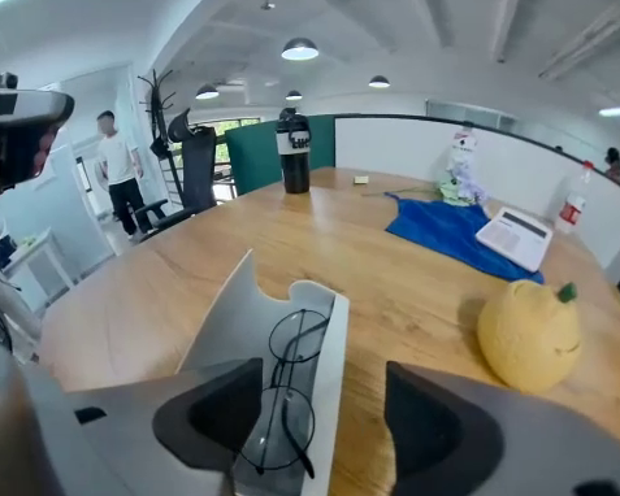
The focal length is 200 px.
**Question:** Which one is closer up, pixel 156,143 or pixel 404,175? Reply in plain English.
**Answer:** Pixel 404,175 is nearer.

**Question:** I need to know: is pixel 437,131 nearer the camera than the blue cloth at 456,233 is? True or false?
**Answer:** false

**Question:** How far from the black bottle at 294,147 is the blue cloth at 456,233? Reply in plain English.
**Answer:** I get 40.1 cm.

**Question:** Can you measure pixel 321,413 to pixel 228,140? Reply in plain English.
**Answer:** About 133.4 cm, straight-line.

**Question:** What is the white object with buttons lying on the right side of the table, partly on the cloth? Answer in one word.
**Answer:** Calculator

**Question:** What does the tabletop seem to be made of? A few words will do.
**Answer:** Light brown wood or wood-effect laminate

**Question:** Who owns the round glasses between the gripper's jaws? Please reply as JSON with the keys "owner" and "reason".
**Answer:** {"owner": null, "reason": "The photo can't show who the glasses belong to."}

